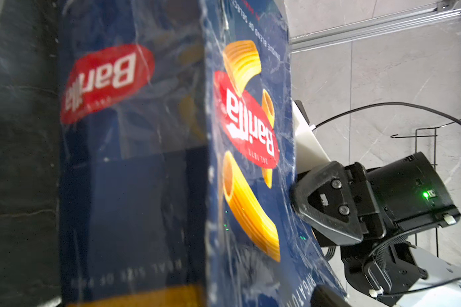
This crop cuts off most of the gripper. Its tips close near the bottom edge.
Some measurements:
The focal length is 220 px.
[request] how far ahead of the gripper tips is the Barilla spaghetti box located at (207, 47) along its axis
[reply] Something like 0.9 cm.
